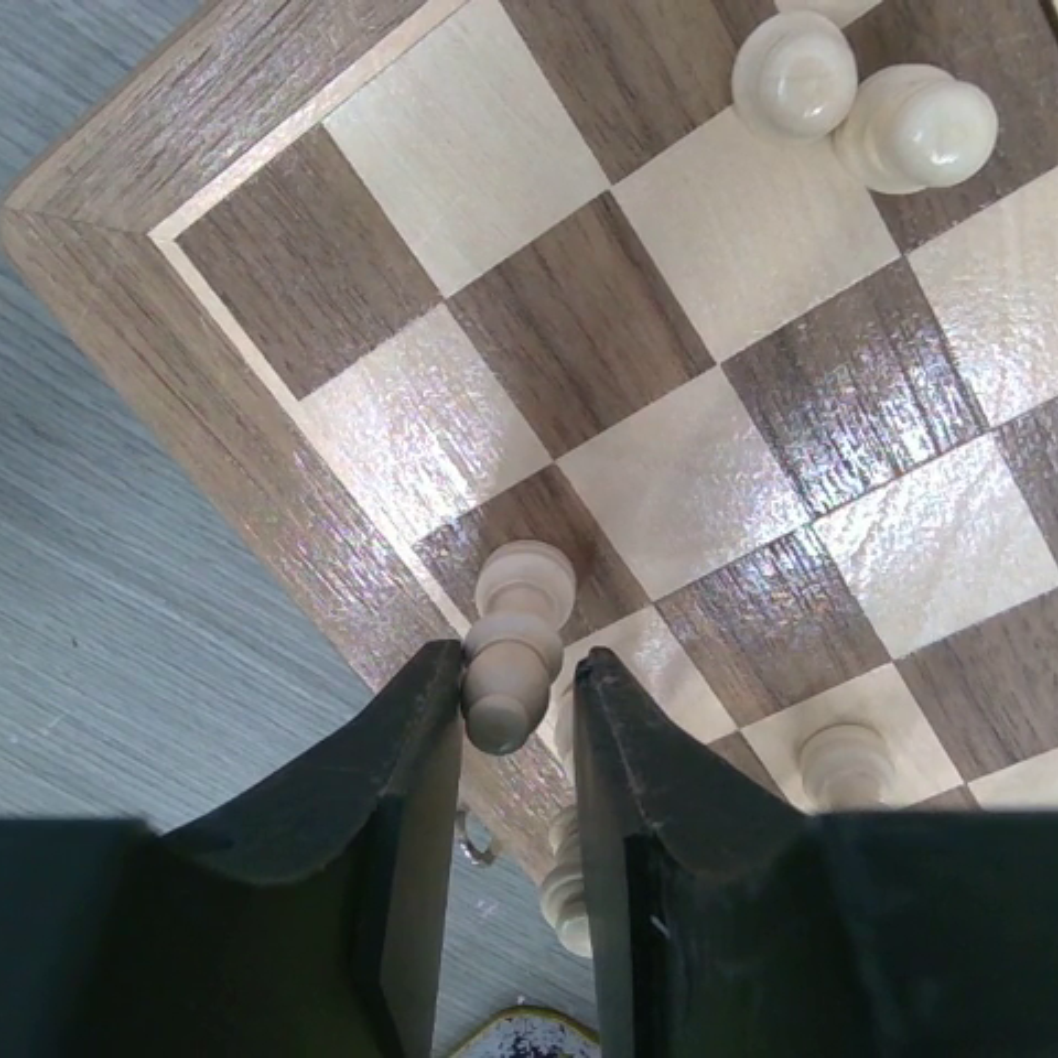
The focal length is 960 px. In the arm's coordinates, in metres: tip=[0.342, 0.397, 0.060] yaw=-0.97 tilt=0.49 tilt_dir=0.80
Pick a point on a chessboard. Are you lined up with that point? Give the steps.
Chessboard: at (986, 457)
Going straight down, the gripper lands at: (511, 656)
Error right in the image ≈ 0.072 m
Error up in the image ≈ 0.029 m
Image right, in the arm's axes = (cos(yaw), sin(yaw)) = (cos(-0.97), sin(-0.97)) = (0.565, -0.825)
Image up, in the arm's axes = (-sin(yaw), cos(yaw)) = (0.825, 0.565)
Move = error right × image right + error up × image up = 0.072 × (0.565, -0.825) + 0.029 × (0.825, 0.565) = (0.065, -0.043) m
Goal = tip + move = (0.342, 0.397) + (0.065, -0.043) = (0.407, 0.354) m
Distance to move = √(0.065² + (-0.043)²) = 0.078 m
Lined up (within 0.02 m)? 0.078 ≥ 0.02, so no
